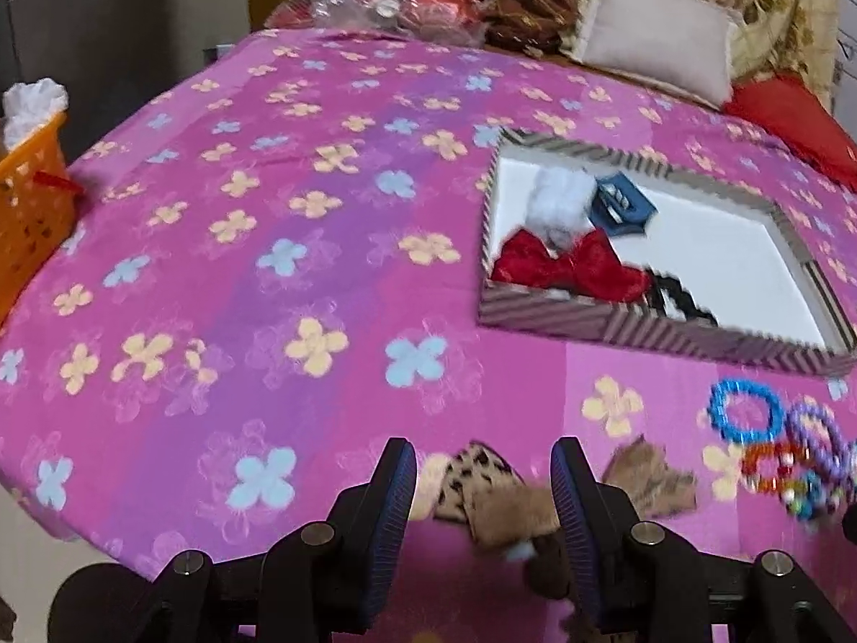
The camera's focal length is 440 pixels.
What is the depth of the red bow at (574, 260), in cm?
31.1
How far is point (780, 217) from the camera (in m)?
0.410
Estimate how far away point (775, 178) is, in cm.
56.3
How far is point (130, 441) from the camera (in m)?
0.193
